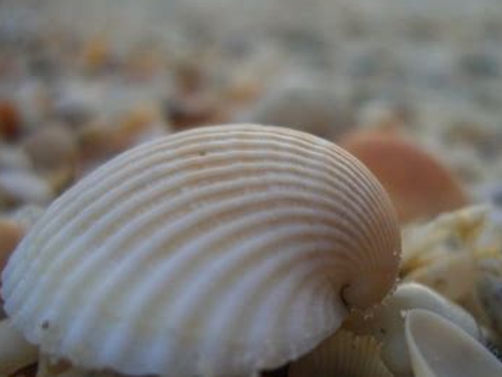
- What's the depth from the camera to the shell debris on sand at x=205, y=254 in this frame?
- About 7.4 centimetres.
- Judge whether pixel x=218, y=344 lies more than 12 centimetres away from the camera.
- No.
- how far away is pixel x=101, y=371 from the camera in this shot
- Roughly 7.4 centimetres from the viewpoint.
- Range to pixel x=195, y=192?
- Roughly 7.7 centimetres.
